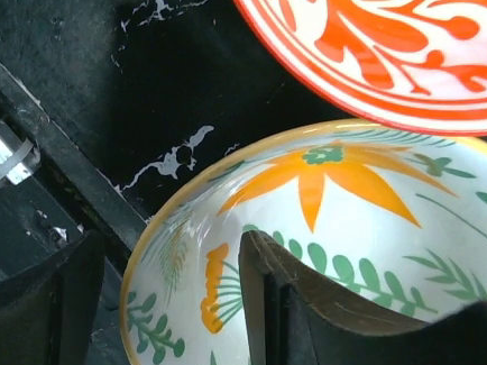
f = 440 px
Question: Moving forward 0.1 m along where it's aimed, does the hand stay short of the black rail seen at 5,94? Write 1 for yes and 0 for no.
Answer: 0

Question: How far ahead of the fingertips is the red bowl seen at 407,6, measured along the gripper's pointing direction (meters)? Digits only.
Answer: 0.025

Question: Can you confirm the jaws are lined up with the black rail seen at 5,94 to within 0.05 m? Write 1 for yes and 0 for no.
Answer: 0

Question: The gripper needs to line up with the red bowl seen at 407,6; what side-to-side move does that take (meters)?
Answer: right by 0.063

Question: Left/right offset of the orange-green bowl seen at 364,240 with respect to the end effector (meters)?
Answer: right by 0.066

